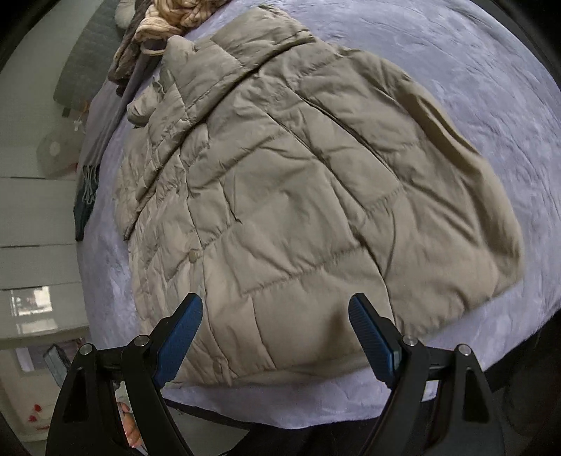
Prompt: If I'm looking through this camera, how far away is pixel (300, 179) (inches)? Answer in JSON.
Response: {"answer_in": 6.2}

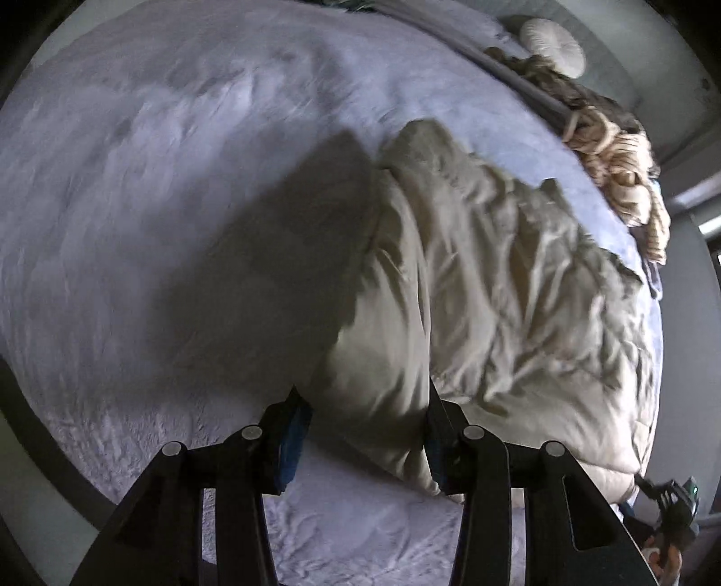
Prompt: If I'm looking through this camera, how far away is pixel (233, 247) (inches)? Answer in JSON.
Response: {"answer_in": 6.6}

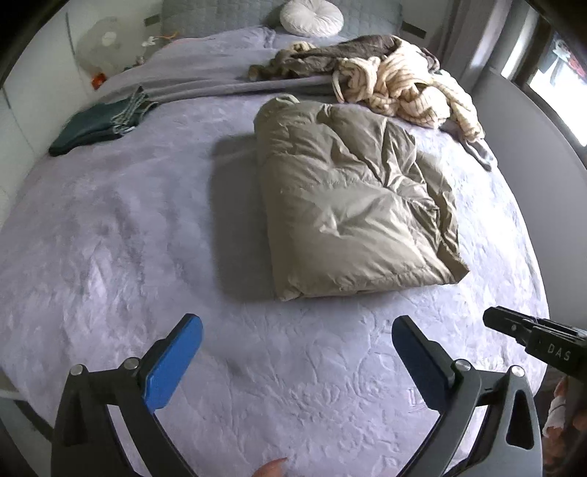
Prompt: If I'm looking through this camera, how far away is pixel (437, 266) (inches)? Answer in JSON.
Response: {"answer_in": 10.4}

